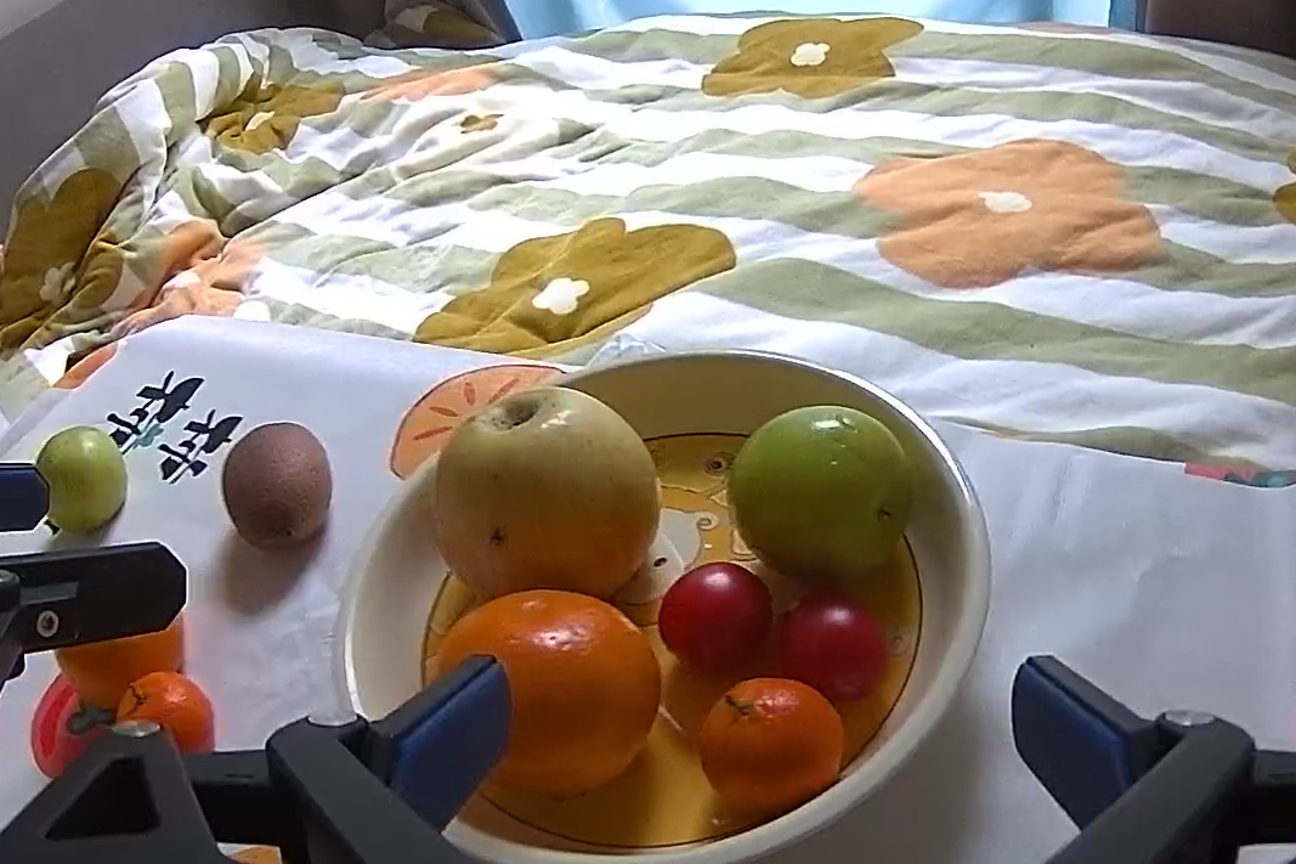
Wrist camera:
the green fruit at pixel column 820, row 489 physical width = 5.5 centimetres
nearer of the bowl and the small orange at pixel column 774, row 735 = the small orange
